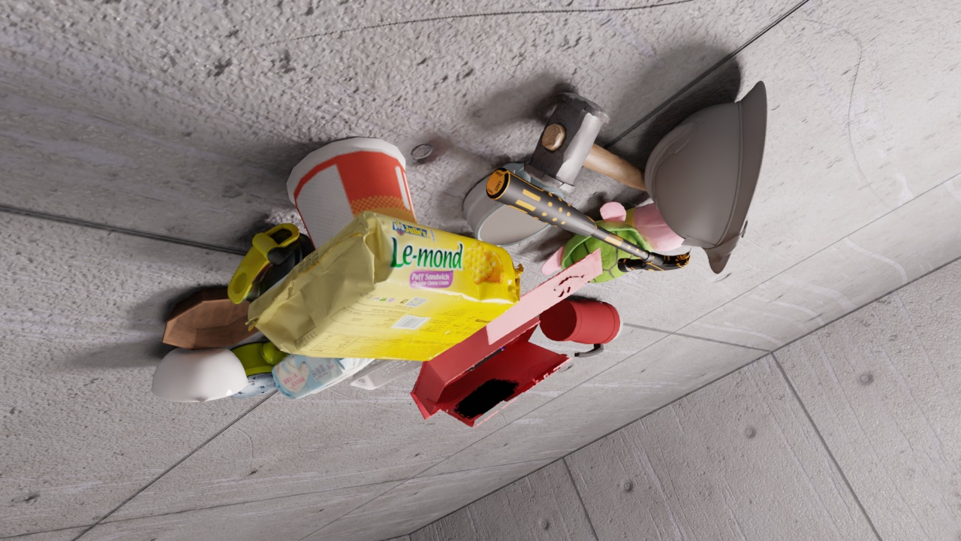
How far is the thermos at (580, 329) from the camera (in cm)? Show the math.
Edges: (539, 326), (621, 326)
Actual span parallel to the image plane ~ 15.2 cm
Span in pixels = 621 - 539 = 82 px
Focal length ~ 690 px
Depth = focal length * actual span / span in pixels = 690 * 15.2 / 82 = 127.9 cm
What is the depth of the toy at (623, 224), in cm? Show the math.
Edges: (541, 269), (663, 219)
Actual span parallel to the image plane ~ 19.6 cm
Span in pixels = sqrt((663 - 541)**2 + (269 - 219)**2) = 132 px
Depth = focal length * actual span / span in pixels = 690 * 19.6 / 132 = 102.5 cm
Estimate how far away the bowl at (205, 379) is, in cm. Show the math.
Edges: (151, 382), (248, 382)
Actual span parallel to the image plane ~ 12.6 cm
Span in pixels = 248 - 151 = 97 px
Depth = focal length * actual span / span in pixels = 690 * 12.6 / 97 = 89.6 cm
